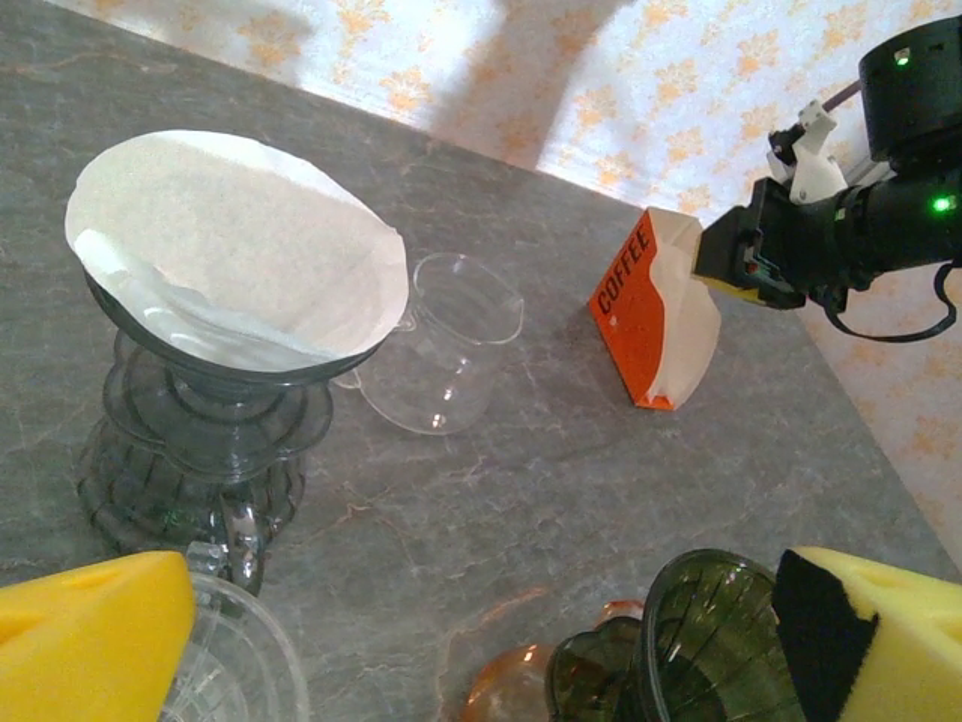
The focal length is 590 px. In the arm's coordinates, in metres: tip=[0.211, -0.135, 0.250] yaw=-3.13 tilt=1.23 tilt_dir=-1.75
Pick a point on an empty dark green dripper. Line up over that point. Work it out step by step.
Empty dark green dripper: pixel (707, 640)
Going straight down, the gripper lands: below the picture
Offset right in the picture ~ 0.167 m
Offset up in the picture ~ 0.045 m
Picture right, in the arm's axes = (cos(yaw), sin(yaw)) = (cos(-3.13), sin(-3.13)) = (-1.000, -0.012)
Picture up, in the arm's axes = (-sin(yaw), cos(yaw)) = (0.012, -1.000)
Move = offset right * picture right + offset up * picture up = 0.167 * (-1.000, -0.012) + 0.045 * (0.012, -1.000) = (-0.166, -0.047) m
Target = tip + move = (0.211, -0.135) + (-0.166, -0.047) = (0.045, -0.182) m
Distance to move = sqrt((-0.166)**2 + (-0.047)**2) = 0.173 m
Lined up before moving (within 0.02 m)? 0.173 >= 0.02, so no
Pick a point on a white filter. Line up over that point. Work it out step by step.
White filter: pixel (226, 241)
Going straight down, the gripper lands: below the picture
Offset right in the picture ~ -0.067 m
Offset up in the picture ~ 0.148 m
Picture right, in the arm's axes = (cos(yaw), sin(yaw)) = (cos(-3.13), sin(-3.13)) = (-1.000, -0.012)
Picture up, in the arm's axes = (-sin(yaw), cos(yaw)) = (0.012, -1.000)
Move = offset right * picture right + offset up * picture up = -0.067 * (-1.000, -0.012) + 0.148 * (0.012, -1.000) = (0.069, -0.147) m
Target = tip + move = (0.211, -0.135) + (0.069, -0.147) = (0.280, -0.282) m
Distance to move = sqrt(0.069**2 + (-0.147)**2) = 0.162 m
Lined up before moving (within 0.02 m)? 0.162 >= 0.02, so no
